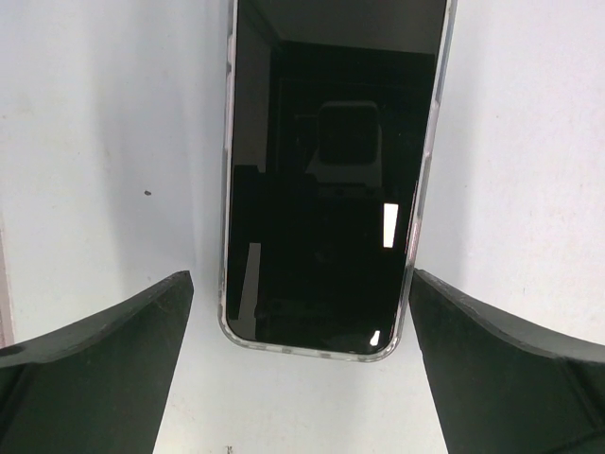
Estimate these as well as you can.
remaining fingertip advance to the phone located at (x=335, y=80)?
approx. 3.8 cm

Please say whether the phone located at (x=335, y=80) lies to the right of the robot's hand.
yes

